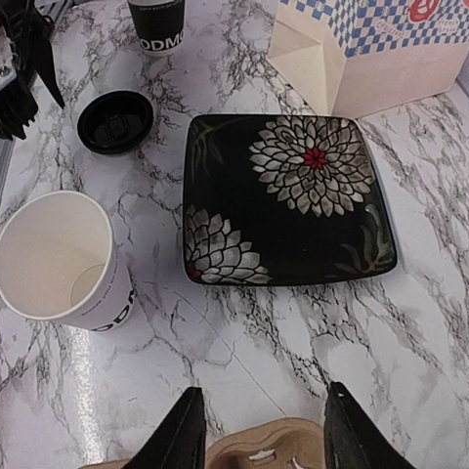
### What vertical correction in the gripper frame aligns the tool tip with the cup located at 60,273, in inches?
2.1 inches down

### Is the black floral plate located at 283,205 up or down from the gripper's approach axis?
Down

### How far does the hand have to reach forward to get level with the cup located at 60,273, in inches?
5.9 inches

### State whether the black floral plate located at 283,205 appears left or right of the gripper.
Right

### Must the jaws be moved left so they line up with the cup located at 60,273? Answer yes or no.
Yes

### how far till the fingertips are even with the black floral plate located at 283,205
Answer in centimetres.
24.3 centimetres

